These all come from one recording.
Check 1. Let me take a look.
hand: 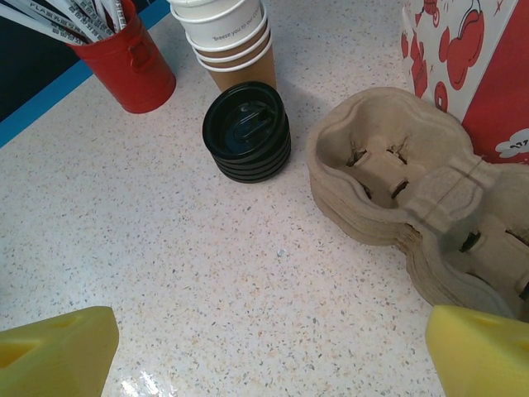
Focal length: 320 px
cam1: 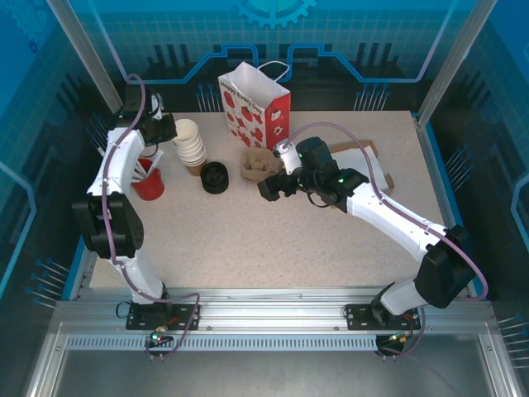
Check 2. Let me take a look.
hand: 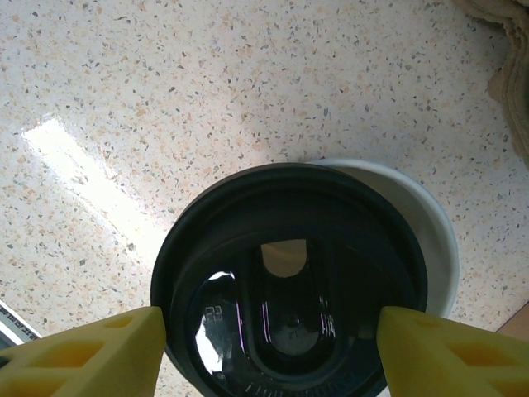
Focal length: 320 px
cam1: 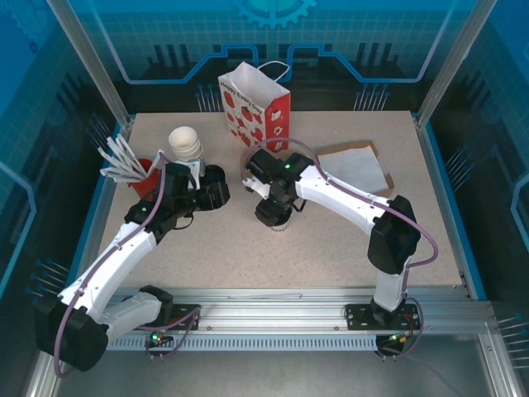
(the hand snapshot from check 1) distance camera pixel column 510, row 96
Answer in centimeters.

Somewhere near 22.4 cm.

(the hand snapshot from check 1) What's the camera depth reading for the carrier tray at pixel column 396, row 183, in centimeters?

It's about 26.6 cm away.

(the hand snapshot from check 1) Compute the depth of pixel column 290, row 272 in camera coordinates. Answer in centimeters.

Pixel column 290, row 272 sits about 31.9 cm away.

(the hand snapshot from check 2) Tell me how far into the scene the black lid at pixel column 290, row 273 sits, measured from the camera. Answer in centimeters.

I'd estimate 9.4 cm.

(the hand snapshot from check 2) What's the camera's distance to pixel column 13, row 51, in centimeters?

The camera is 18.9 cm from pixel column 13, row 51.

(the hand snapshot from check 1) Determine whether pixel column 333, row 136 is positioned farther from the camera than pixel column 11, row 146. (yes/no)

No.

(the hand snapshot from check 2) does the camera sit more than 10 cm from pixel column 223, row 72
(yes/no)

Yes.

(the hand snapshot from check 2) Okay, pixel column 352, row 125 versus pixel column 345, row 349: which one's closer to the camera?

pixel column 345, row 349

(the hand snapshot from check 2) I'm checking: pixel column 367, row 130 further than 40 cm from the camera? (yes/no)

No.

